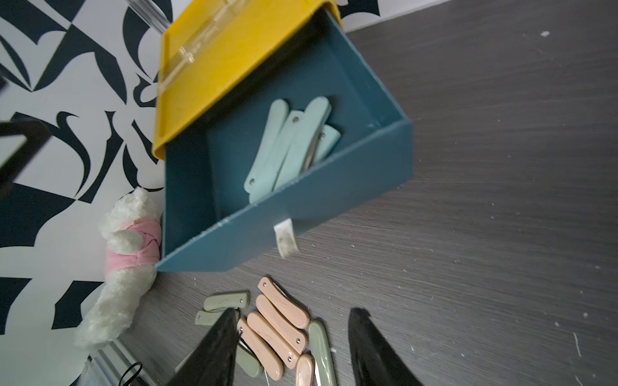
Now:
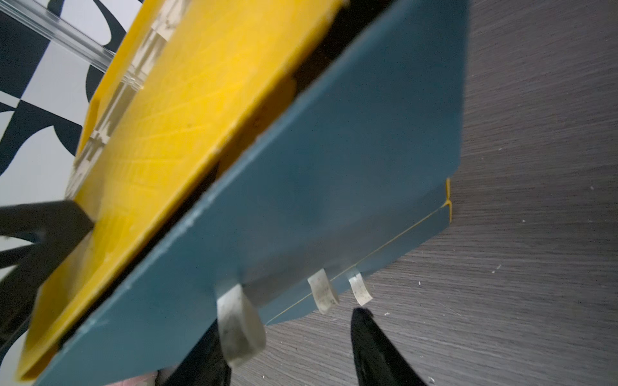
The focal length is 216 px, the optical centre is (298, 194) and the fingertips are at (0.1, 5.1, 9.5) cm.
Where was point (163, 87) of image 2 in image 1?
[238, 29]
